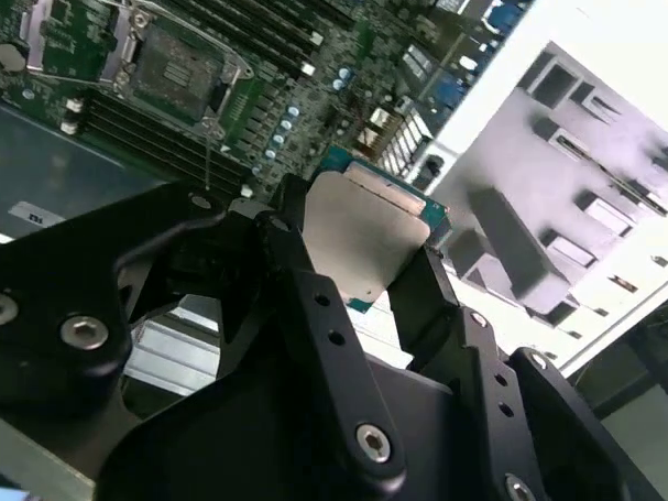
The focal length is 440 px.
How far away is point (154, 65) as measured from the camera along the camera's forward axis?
33.0cm

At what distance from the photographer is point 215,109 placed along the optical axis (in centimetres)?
35.0

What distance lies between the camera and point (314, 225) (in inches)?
5.69

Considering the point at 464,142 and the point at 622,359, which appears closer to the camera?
the point at 464,142

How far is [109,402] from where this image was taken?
63 millimetres

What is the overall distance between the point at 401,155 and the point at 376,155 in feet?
0.170

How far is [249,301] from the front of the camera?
103mm

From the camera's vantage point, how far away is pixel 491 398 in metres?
0.087

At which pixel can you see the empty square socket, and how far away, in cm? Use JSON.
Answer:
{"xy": [181, 66], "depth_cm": 33.2}

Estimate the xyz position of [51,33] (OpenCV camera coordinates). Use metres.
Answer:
(-0.213, -0.163, 0.321)

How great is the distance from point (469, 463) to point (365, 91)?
306 mm

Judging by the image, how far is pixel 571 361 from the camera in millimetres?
540

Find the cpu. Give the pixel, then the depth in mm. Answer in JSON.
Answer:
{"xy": [362, 233], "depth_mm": 146}

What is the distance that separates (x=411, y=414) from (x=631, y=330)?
5.893 feet

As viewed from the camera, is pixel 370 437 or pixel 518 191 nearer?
pixel 370 437

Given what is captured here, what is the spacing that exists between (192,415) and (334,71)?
32.1cm

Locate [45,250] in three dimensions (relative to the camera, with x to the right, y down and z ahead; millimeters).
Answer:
(-48, 0, 71)

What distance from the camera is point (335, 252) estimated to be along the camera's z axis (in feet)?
0.494

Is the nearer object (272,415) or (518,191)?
(272,415)
